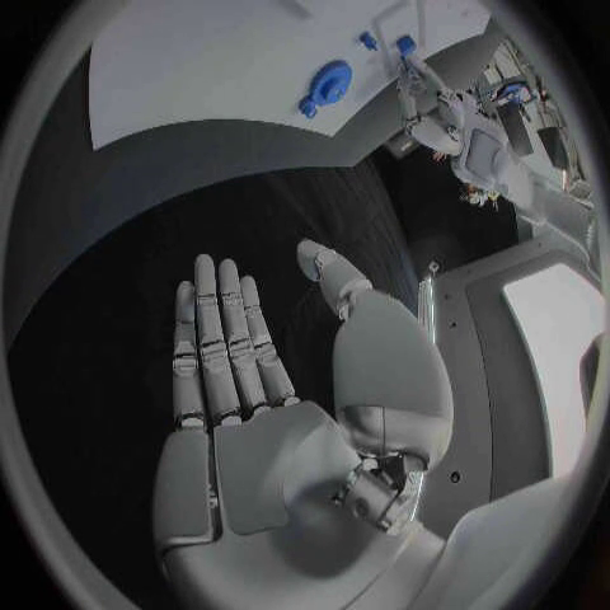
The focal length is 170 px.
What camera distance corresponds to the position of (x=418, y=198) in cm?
193.2

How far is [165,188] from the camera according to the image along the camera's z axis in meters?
0.150

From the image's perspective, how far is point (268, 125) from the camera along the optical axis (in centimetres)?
18.1

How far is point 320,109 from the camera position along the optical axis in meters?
0.198

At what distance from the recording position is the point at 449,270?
2192 mm

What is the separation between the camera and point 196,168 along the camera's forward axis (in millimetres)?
164

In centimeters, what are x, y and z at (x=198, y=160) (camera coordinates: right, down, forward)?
(-11.9, -13.5, 15.7)

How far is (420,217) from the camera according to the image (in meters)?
2.067

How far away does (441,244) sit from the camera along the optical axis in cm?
206.9

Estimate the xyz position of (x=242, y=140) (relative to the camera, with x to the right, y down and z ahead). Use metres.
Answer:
(-0.074, -0.168, 0.178)

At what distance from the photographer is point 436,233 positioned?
2029 mm
